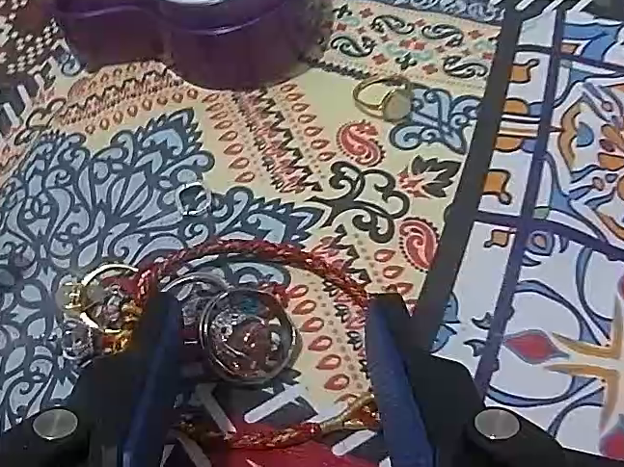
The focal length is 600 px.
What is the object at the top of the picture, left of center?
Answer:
It is a shiny purple container with a curved outline.
Report the depth value at the thing at (246, 328).
Answer:
In this image, the depth of the thing at (246, 328) is roughly 13.6 centimetres.
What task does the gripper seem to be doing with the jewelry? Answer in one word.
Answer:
Grasping
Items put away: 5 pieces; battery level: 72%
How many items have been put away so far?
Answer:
5 pieces have been put away.
would the thing at (246, 328) be more than 4 centimetres across
Answer:
No.
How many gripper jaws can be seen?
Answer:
Two jaws
